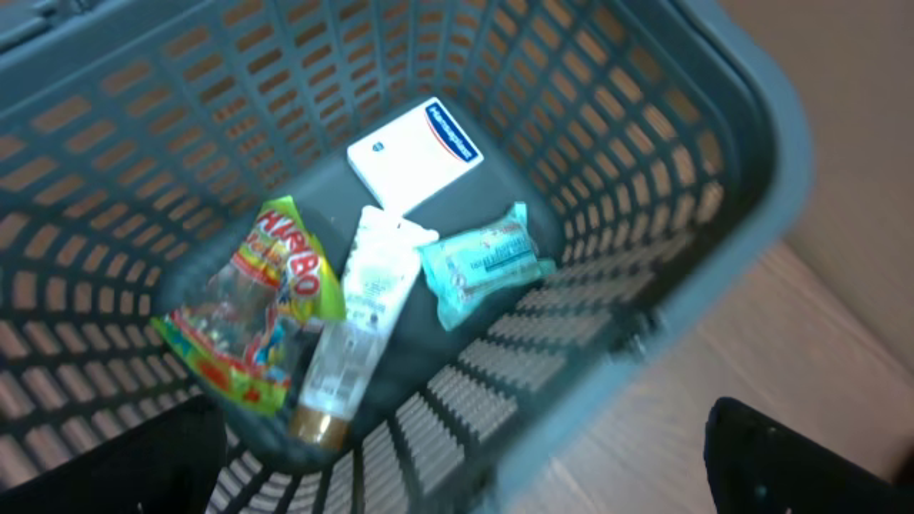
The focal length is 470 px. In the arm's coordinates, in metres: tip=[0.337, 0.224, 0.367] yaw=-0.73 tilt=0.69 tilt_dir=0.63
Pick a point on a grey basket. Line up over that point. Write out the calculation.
Grey basket: pixel (189, 107)
Going straight down, the gripper lands at: (391, 375)
Gap right in the image ≈ -0.135 m
Gap up in the image ≈ 0.160 m
Image right, in the arm's axes = (cos(yaw), sin(yaw)) = (cos(-0.73), sin(-0.73)) = (0.745, -0.667)
Image up, in the arm's axes = (-sin(yaw), cos(yaw)) = (0.667, 0.745)
Move = gap right · image right + gap up · image up = -0.135 · (0.745, -0.667) + 0.160 · (0.667, 0.745) = (0.006, 0.209) m
Goal = tip + move = (0.337, 0.224) + (0.006, 0.209) = (0.343, 0.433) m
Distance to move = √(0.006² + 0.209²) = 0.209 m
Lined up before moving (within 0.02 m)? 0.209 ≥ 0.02, so no
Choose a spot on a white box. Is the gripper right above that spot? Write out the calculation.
White box: pixel (410, 157)
Going straight down, the gripper lands at: (391, 375)
Gap right in the image ≈ 0.009 m
Gap up in the image ≈ 0.208 m
Image right, in the arm's axes = (cos(yaw), sin(yaw)) = (cos(-0.73), sin(-0.73)) = (0.745, -0.667)
Image up, in the arm's axes = (-sin(yaw), cos(yaw)) = (0.667, 0.745)
Move = gap right · image right + gap up · image up = 0.009 · (0.745, -0.667) + 0.208 · (0.667, 0.745) = (0.145, 0.149) m
Goal = tip + move = (0.337, 0.224) + (0.145, 0.149) = (0.482, 0.373) m
Distance to move = √(0.145² + 0.149²) = 0.208 m
Lined up (within 0.02 m)? 0.208 ≥ 0.02, so no
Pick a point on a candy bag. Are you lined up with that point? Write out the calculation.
Candy bag: pixel (477, 263)
Going straight down, the gripper lands at: (391, 375)
Gap right in the image ≈ 0.072 m
Gap up in the image ≈ 0.101 m
Image right, in the arm's axes = (cos(yaw), sin(yaw)) = (cos(-0.73), sin(-0.73)) = (0.745, -0.667)
Image up, in the arm's axes = (-sin(yaw), cos(yaw)) = (0.667, 0.745)
Move = gap right · image right + gap up · image up = 0.072 · (0.745, -0.667) + 0.101 · (0.667, 0.745) = (0.121, 0.027) m
Goal = tip + move = (0.337, 0.224) + (0.121, 0.027) = (0.458, 0.251) m
Distance to move = √(0.121² + 0.027²) = 0.124 m
Lined up (within 0.02 m)? 0.124 ≥ 0.02, so no
